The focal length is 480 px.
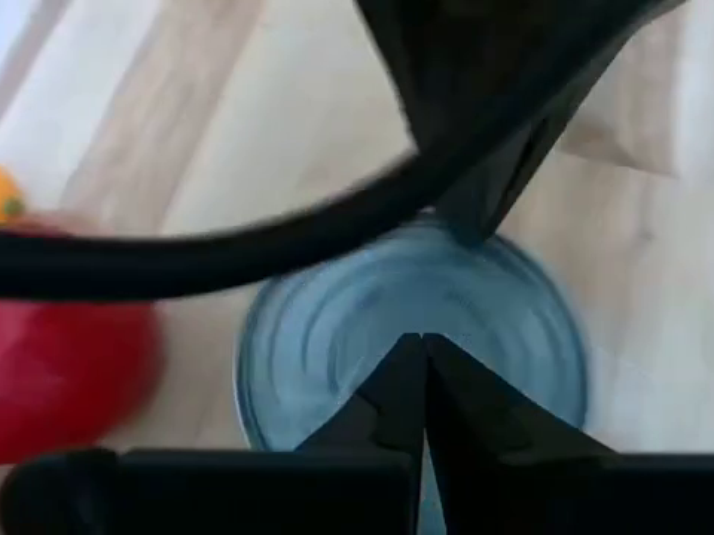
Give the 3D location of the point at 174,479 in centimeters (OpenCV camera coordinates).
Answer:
(-1.3, 1.6, 3.6)

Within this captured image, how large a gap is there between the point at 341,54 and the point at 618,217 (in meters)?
0.122

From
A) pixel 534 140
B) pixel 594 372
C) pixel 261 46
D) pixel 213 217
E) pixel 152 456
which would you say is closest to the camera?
pixel 152 456

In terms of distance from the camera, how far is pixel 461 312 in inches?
6.11

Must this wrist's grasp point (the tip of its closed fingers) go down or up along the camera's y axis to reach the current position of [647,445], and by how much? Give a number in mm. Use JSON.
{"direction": "down", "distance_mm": 34}

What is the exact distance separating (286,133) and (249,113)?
0.019 meters

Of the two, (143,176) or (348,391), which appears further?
(143,176)

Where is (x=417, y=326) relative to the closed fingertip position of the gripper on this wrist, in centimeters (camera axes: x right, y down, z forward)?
(0.4, 0.0, 4.8)

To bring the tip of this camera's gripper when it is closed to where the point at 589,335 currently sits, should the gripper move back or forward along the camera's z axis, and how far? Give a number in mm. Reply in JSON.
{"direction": "forward", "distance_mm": 42}

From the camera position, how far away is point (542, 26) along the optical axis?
69 mm

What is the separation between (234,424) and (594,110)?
0.547 feet

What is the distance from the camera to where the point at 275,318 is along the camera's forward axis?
16.3 cm

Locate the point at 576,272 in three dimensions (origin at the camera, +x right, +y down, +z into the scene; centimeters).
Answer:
(7.2, 0.2, 15.6)

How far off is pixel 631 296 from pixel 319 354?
0.337 feet

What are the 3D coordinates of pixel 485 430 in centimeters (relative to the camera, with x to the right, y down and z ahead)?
(1.7, 2.2, 6.3)

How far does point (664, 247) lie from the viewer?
0.155 meters

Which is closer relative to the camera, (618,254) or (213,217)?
(618,254)

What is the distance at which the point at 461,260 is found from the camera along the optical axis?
6.29 inches

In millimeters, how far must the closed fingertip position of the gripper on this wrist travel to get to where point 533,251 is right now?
72

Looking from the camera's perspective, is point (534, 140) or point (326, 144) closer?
point (534, 140)

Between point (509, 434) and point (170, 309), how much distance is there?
14.1 centimetres

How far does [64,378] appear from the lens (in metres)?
0.125

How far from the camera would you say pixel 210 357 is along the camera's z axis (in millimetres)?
166

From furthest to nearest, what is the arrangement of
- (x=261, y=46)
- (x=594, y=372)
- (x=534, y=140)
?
1. (x=261, y=46)
2. (x=594, y=372)
3. (x=534, y=140)

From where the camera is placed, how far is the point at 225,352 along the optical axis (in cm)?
16.6

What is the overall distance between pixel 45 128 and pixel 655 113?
23.9cm

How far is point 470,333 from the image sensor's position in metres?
0.153
